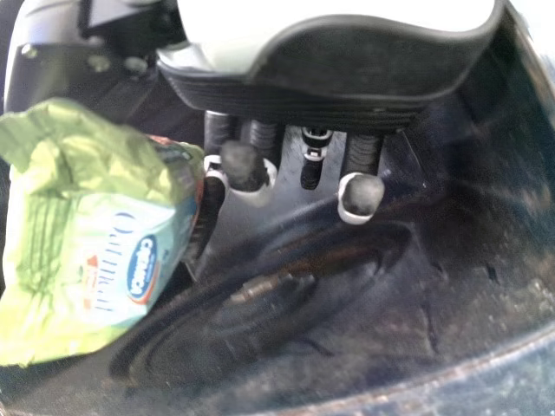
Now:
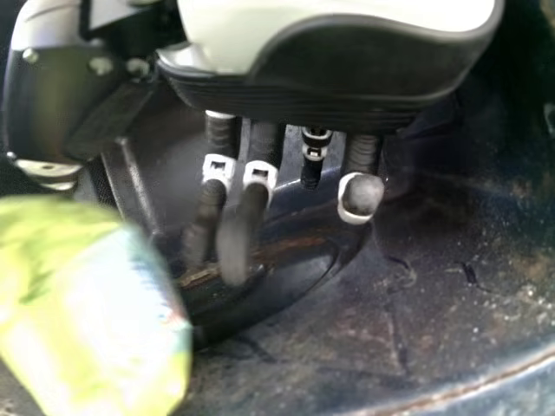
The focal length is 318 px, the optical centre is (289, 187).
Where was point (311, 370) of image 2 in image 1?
[362, 358]
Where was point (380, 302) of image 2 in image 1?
[417, 300]
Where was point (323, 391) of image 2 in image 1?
[372, 372]
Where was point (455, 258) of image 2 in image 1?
[480, 259]
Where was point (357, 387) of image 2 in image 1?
[398, 367]
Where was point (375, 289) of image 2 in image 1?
[413, 289]
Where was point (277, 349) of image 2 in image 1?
[333, 345]
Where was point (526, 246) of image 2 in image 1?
[537, 245]
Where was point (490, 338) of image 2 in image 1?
[501, 323]
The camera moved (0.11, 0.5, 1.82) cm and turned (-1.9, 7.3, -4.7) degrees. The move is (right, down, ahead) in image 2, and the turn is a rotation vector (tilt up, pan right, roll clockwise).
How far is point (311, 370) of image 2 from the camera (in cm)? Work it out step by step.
Match in image 1: (362, 358)
Lens distortion: too large to triangulate
Depth by eye ≈ 6.0 cm
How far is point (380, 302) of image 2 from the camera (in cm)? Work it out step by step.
Match in image 1: (417, 300)
Lens distortion: too large to triangulate
Depth by eye ≈ 8.1 cm
